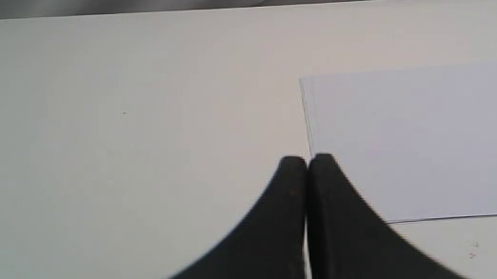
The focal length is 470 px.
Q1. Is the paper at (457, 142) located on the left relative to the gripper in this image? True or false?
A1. false

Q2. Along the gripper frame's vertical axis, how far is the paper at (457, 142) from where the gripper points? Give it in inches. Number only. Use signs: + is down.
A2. 5.5

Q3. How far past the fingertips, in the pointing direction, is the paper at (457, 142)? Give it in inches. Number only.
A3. 11.8

